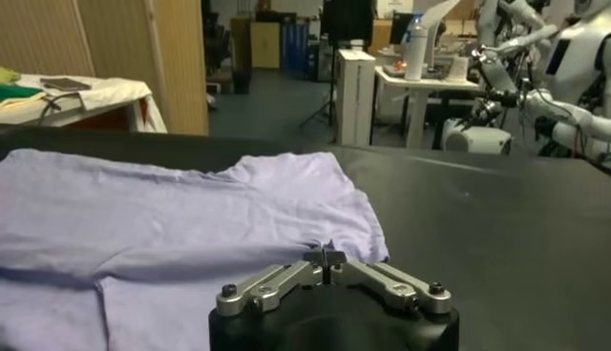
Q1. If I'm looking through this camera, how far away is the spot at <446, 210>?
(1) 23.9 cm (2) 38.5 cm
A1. 2

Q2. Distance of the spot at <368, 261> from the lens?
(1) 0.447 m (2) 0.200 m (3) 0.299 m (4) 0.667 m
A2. 3

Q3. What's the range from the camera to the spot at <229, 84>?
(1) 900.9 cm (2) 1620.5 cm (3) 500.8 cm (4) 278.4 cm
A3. 3

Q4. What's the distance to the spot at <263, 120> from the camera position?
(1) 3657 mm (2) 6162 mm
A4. 1

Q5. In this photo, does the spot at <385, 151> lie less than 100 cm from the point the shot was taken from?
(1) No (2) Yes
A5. 2

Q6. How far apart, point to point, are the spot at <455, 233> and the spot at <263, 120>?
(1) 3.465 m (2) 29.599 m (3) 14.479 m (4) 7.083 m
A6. 1

